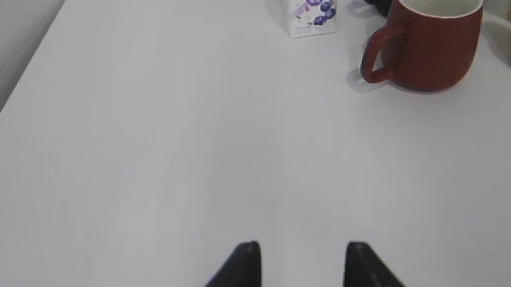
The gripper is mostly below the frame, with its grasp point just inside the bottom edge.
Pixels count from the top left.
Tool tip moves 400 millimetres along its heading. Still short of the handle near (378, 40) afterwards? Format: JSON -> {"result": false}
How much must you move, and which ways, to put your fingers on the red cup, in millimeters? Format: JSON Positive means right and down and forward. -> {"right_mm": 117, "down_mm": -25, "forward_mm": 311}
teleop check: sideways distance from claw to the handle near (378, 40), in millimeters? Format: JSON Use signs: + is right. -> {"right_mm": 74}
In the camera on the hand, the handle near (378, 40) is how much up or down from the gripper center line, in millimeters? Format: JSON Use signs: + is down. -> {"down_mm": -26}
